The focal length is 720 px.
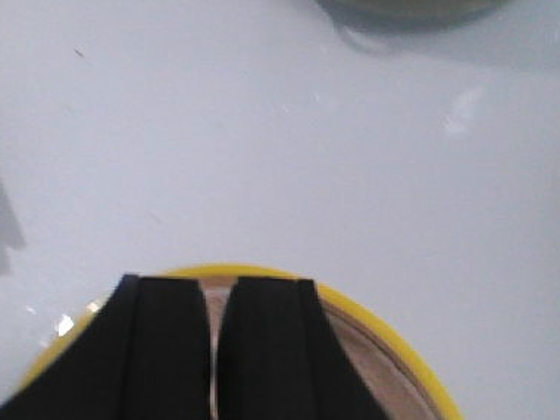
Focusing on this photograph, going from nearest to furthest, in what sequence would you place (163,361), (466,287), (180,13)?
1. (163,361)
2. (466,287)
3. (180,13)

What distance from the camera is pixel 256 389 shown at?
0.089 m

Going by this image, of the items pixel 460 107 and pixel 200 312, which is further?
pixel 460 107

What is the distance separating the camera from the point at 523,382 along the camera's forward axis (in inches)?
17.36

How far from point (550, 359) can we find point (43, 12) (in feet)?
1.568

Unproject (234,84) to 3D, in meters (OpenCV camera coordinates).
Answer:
(-0.036, -0.099, 0.560)

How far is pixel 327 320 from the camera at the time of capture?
107mm

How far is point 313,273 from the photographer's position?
0.485m

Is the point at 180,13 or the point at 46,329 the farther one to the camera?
the point at 180,13

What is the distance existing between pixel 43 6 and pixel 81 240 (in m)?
0.238

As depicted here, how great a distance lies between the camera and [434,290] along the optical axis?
0.472 metres

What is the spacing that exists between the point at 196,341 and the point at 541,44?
20.36 inches

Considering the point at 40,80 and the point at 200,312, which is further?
the point at 40,80

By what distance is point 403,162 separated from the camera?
51.7 centimetres

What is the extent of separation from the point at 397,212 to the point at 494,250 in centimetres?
6.5

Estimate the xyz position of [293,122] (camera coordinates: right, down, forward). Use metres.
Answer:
(0.010, -0.066, 0.540)

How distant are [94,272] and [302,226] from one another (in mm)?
148

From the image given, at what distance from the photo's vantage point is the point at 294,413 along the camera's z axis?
85 millimetres

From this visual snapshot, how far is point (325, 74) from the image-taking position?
0.557 m

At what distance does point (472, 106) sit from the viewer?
532 mm

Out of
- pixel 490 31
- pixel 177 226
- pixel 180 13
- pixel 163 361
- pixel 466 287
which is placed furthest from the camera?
pixel 180 13

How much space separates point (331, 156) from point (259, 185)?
0.185 ft

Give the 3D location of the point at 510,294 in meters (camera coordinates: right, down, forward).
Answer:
(0.141, 0.051, 0.466)
